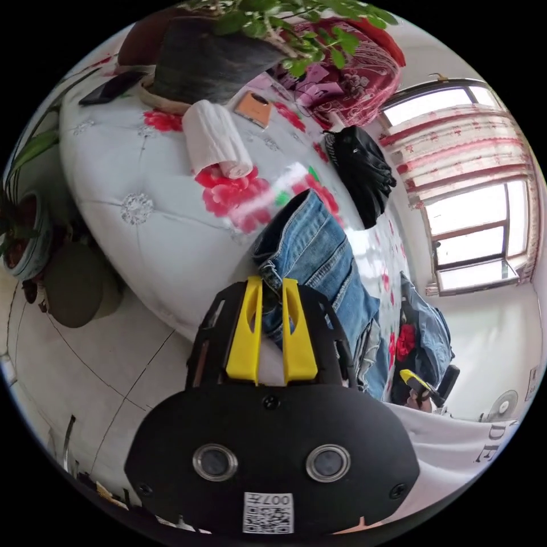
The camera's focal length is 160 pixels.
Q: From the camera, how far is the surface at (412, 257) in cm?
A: The depth is 172.9 cm.
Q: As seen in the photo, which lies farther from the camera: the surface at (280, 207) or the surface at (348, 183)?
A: Farther: the surface at (348, 183)
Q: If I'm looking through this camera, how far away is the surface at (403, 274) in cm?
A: About 104.3 cm from the camera.
